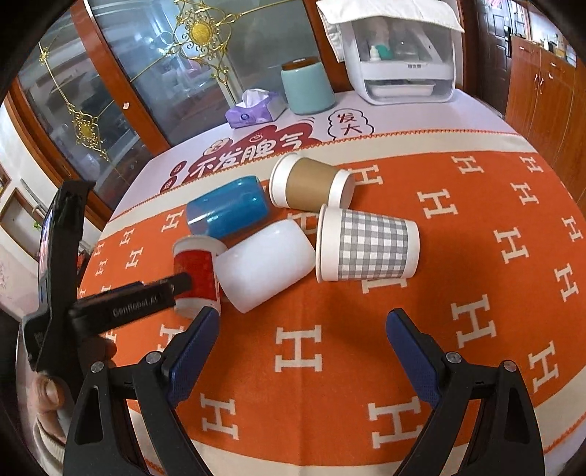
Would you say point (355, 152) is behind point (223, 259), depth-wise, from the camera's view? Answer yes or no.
Yes
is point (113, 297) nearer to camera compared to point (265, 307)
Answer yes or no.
Yes
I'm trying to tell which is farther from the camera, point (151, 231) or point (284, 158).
Point (151, 231)
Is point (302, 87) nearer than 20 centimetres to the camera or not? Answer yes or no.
No
